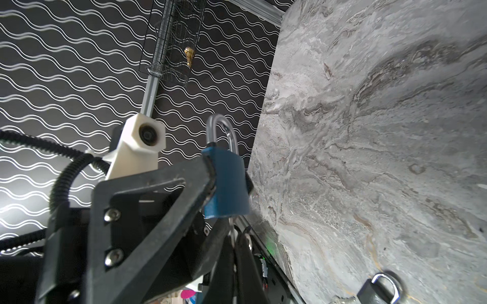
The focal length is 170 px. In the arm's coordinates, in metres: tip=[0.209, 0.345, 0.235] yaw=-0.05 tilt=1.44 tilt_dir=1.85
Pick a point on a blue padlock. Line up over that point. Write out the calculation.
Blue padlock: at (227, 204)
Going straight down, the gripper lands at: (233, 244)
Error right in the image ~ 0.017 m (measured parallel to the ground, though from here the point appears left of the landing spot)
Error up in the image ~ 0.013 m
Image right, in the arm's axes = (cos(yaw), sin(yaw)) = (cos(-0.05), sin(-0.05)) = (0.999, -0.050)
Image up, in the arm's axes = (-sin(yaw), cos(yaw)) = (0.050, 0.999)
Move = error right * image right + error up * image up = 0.017 * (0.999, -0.050) + 0.013 * (0.050, 0.999) = (0.018, 0.012) m
Target = tip + move = (0.209, 0.345) + (0.018, 0.012) = (0.227, 0.357) m
Distance to move = sqrt(0.018**2 + 0.012**2) = 0.022 m
Lined up before the move (within 0.02 m)? 0.022 >= 0.02, so no
